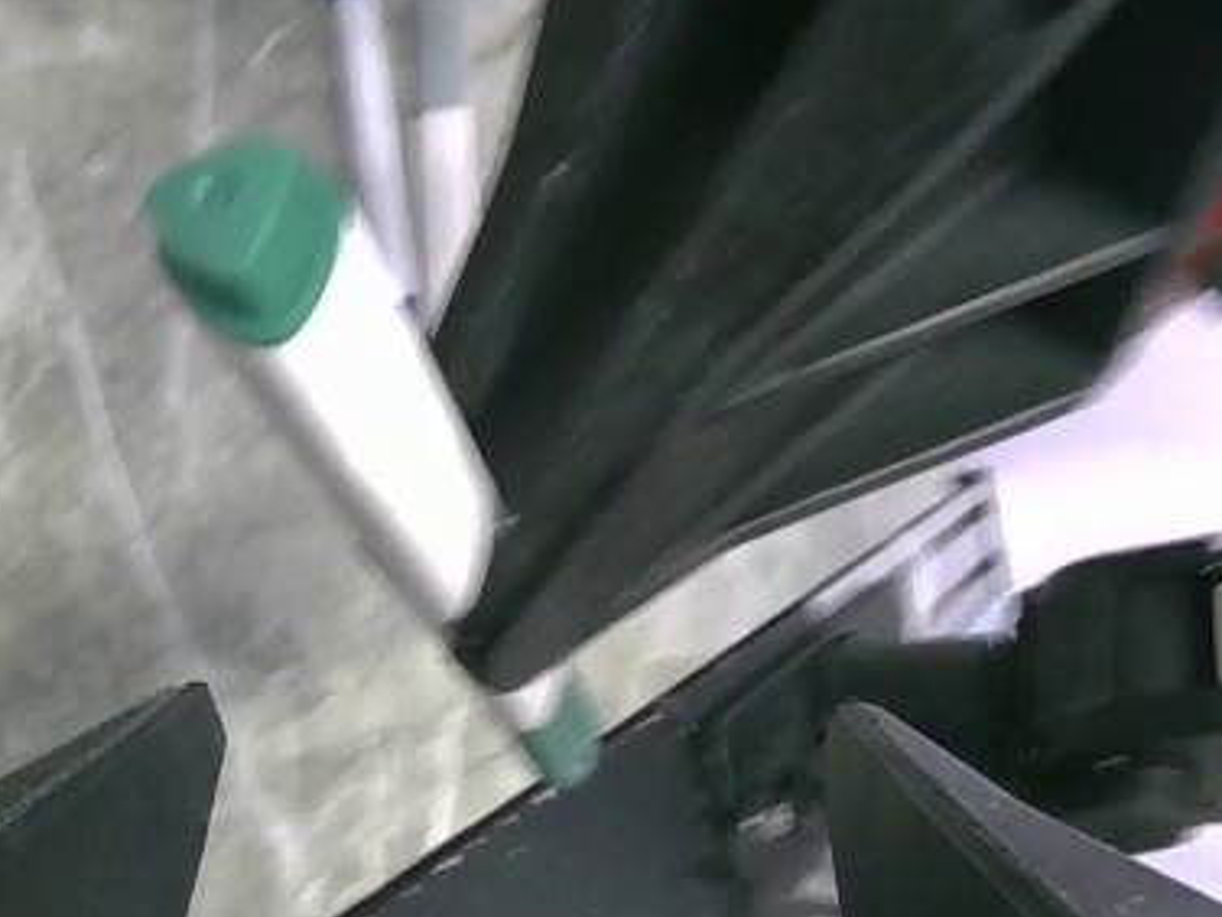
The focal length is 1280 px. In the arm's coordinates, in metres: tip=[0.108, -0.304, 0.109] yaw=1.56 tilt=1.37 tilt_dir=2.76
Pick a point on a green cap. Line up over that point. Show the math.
Green cap: at (242, 216)
Going straight down, the gripper lands at: (517, 725)
Offset right in the picture ≈ -0.077 m
Offset up in the picture ≈ 0.018 m
Picture right, in the arm's axes = (cos(yaw), sin(yaw)) = (cos(1.56), sin(1.56)) = (0.011, 1.000)
Picture up, in the arm's axes = (-sin(yaw), cos(yaw)) = (-1.000, 0.011)
Move = offset right * picture right + offset up * picture up = -0.077 * (0.011, 1.000) + 0.018 * (-1.000, 0.011) = (-0.019, -0.077) m
Goal = tip + move = (0.108, -0.304) + (-0.019, -0.077) = (0.089, -0.381) m
Length of the move = sqrt((-0.019)^2 + (-0.077)^2) = 0.079 m
Lined up before the move (within 0.02 m)? 0.079 >= 0.02, so no
